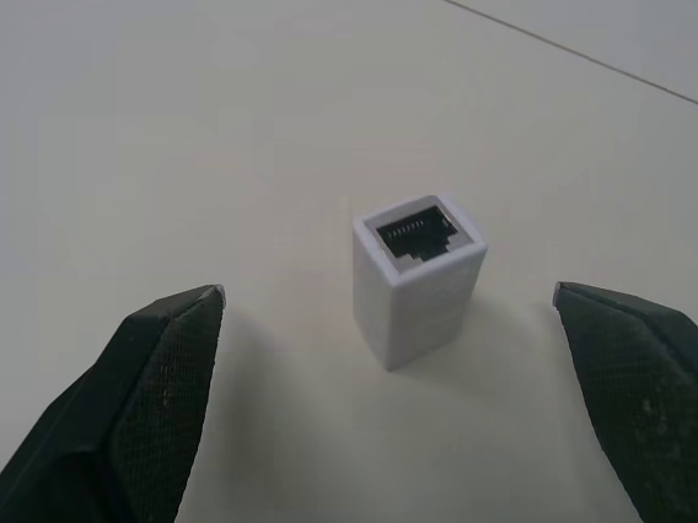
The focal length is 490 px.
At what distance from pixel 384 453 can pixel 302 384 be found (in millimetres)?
24

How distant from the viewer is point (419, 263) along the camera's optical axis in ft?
0.30

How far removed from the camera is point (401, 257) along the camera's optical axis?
9.4cm

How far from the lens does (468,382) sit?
0.369ft

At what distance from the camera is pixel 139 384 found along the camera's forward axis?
0.06 meters

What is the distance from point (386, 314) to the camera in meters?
0.10

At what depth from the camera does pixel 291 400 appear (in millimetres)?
110

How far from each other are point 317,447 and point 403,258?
45 millimetres

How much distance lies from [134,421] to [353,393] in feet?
0.19

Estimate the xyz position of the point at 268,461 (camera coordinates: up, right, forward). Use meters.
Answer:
(-0.041, -0.017, 0.100)

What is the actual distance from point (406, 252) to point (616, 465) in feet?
0.17

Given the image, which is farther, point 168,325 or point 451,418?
point 451,418

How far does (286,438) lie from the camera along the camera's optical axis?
0.10m

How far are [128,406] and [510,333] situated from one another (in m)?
0.09

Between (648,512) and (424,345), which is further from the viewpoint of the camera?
(424,345)

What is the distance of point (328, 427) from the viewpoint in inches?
4.18

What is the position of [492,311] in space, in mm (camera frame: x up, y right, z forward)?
(-13, 36, 122)

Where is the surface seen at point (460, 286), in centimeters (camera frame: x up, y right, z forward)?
(-0.5, 2.3, 10.0)

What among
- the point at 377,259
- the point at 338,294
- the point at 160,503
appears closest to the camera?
the point at 160,503

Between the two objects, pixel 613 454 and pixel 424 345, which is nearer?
pixel 613 454

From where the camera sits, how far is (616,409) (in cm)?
7.7

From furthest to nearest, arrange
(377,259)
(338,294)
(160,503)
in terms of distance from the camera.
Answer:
(338,294), (377,259), (160,503)
